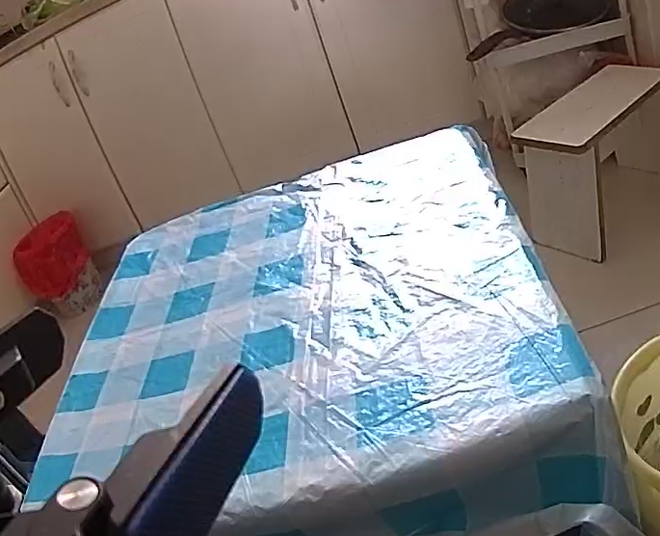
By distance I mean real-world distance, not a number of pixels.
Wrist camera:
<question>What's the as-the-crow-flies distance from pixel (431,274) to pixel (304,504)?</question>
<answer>234 millimetres</answer>
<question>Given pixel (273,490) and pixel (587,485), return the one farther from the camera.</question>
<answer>pixel (273,490)</answer>
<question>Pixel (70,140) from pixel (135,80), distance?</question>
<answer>290 millimetres</answer>
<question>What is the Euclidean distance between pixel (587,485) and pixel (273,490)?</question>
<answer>204 millimetres</answer>
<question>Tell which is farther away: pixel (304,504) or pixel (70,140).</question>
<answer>pixel (70,140)</answer>
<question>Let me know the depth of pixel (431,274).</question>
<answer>511 millimetres</answer>
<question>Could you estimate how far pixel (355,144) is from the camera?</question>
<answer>1618 millimetres</answer>
